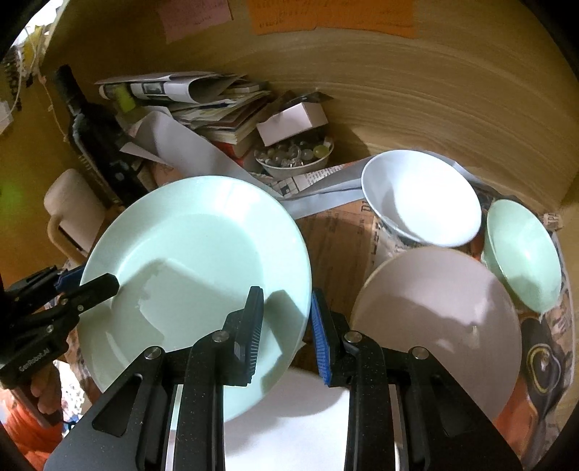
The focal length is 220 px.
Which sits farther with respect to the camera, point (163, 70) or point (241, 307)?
point (163, 70)

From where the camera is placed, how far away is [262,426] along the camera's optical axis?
0.415ft

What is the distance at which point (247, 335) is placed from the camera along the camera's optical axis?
77mm

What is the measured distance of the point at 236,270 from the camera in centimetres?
14.4

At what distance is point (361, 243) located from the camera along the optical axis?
0.741 ft

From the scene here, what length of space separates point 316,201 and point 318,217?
2.2 centimetres

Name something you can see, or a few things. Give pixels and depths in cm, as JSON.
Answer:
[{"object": "pale wooden wall", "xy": [416, 101], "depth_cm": 20.0}]

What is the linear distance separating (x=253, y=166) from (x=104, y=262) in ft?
0.719

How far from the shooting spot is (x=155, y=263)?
0.507 feet

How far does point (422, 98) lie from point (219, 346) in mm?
312

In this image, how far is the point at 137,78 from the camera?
7.28 inches

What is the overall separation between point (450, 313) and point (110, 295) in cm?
28.4

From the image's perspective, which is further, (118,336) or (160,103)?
(160,103)

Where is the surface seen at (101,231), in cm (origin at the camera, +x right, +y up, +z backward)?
(-29.2, 1.6, -26.9)

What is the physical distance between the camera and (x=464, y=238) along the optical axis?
161mm

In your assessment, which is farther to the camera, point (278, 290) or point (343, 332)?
point (278, 290)

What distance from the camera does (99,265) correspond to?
0.141 metres

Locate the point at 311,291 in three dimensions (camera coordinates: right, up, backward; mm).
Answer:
(14, -26, -113)
